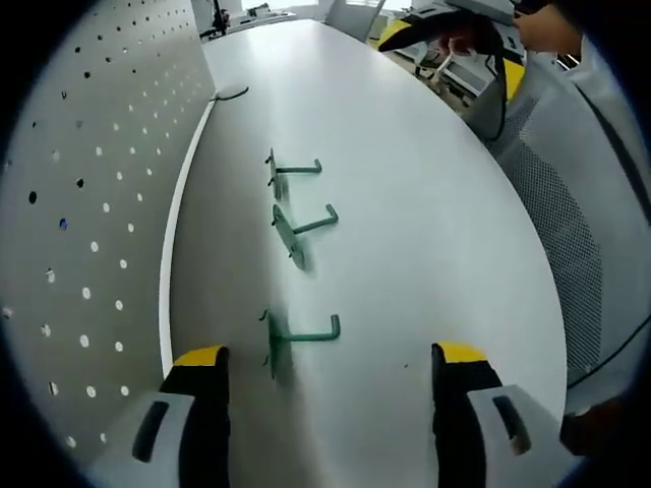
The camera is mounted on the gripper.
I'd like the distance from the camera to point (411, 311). 12.7 cm from the camera.
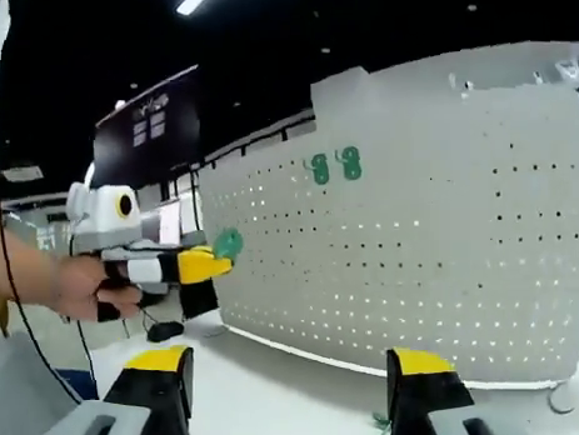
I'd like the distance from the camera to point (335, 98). 285.7 cm from the camera.
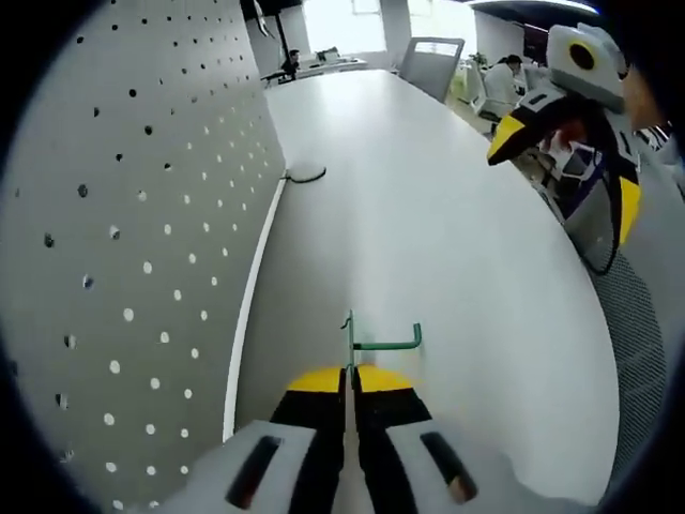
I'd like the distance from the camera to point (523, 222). 19.6 cm from the camera.
